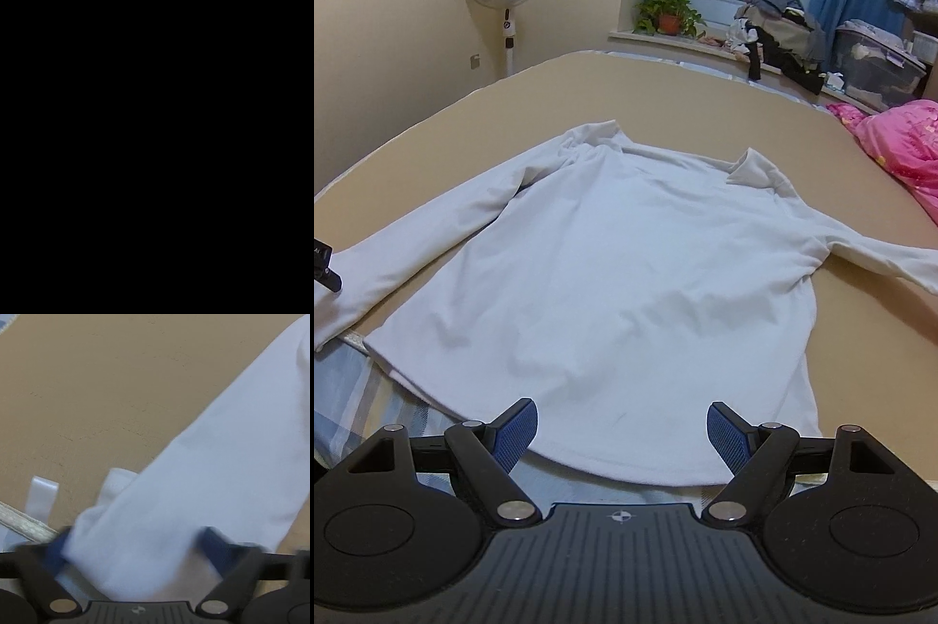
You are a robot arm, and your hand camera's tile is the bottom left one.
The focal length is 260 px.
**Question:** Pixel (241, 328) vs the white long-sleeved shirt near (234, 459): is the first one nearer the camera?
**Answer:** No.

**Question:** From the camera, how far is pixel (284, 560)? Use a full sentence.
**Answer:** From the lens, pixel (284, 560) is about 8.8 cm away.

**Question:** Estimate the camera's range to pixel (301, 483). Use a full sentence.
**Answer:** In camera coordinates, pixel (301, 483) has a depth of 21.8 cm.

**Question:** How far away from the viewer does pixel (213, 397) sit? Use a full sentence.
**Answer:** The camera is separated from pixel (213, 397) by 24.4 cm.

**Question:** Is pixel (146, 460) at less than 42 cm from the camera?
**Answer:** Yes.

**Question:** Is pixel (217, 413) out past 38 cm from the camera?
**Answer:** No.

